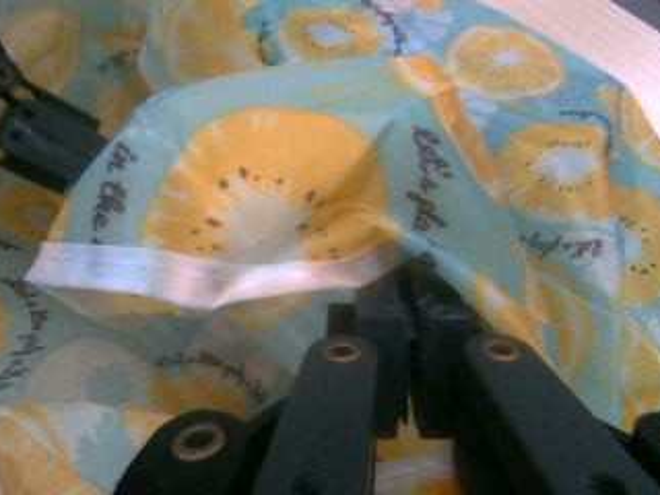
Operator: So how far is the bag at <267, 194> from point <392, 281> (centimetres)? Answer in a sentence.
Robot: The 3D distance between the bag at <267, 194> and point <392, 281> comes to 3.5 cm.
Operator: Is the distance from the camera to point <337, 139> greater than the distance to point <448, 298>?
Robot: yes
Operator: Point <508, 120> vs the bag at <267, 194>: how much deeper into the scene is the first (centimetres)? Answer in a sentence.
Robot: Point <508, 120> is more remote from the camera than the bag at <267, 194> by 7.6 cm.
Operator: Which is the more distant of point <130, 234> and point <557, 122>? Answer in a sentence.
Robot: In terms of distance to the camera, between point <130, 234> and point <557, 122> the larger belongs to point <557, 122>.
